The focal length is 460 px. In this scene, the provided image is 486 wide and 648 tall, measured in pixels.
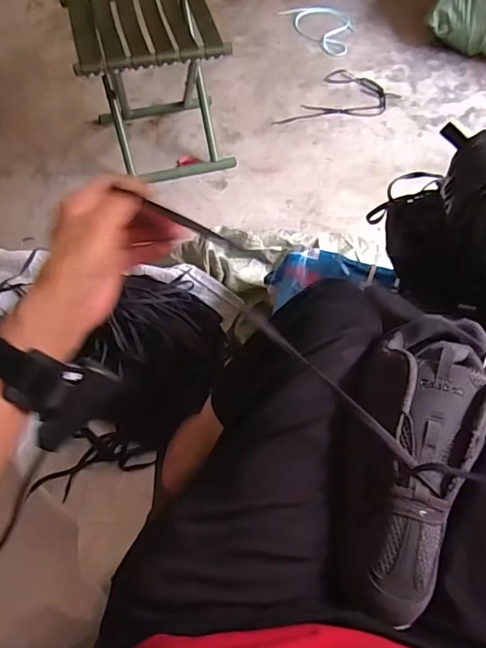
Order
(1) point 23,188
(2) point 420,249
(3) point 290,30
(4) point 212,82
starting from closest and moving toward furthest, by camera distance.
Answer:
(2) point 420,249 < (1) point 23,188 < (4) point 212,82 < (3) point 290,30

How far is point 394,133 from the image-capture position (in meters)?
1.272

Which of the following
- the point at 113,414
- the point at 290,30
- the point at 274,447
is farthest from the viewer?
the point at 290,30

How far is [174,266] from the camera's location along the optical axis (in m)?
0.913

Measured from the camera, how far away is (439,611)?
0.336 m

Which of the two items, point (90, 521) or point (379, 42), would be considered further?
point (379, 42)

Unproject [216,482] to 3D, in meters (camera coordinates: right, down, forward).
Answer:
(-0.022, 0.134, 0.387)

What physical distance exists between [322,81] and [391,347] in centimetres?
123.4

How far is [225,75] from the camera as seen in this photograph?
1.370 meters

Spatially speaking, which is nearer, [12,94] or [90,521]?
[90,521]

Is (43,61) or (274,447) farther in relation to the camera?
(43,61)

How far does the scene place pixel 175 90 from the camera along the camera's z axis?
1.312 m

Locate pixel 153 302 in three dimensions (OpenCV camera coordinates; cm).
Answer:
(-16.2, -3.7, 85.2)

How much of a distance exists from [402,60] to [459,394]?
54.57 inches

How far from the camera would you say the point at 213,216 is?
1.117 meters

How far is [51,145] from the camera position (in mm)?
1258

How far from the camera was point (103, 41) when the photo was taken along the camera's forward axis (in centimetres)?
95.0

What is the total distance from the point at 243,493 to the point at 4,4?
1.840m

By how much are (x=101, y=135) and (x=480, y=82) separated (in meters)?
1.110

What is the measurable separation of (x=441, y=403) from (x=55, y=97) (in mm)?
1472

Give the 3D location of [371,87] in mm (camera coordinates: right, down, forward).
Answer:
(375, -688, 1362)

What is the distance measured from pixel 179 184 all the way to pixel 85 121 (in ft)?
1.233

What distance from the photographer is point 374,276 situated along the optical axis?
0.809 m
